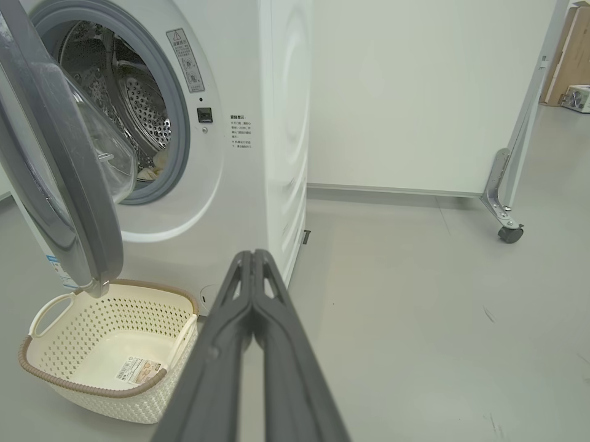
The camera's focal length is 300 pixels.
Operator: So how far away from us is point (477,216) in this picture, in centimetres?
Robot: About 113.9 centimetres.
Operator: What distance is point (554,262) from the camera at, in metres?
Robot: About 0.925 metres.
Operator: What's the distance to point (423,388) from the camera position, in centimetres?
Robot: About 59.3 centimetres.
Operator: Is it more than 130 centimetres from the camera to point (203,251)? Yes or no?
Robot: No.
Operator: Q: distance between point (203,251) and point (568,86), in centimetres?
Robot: About 286.2 centimetres.
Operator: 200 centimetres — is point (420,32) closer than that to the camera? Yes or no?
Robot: Yes.
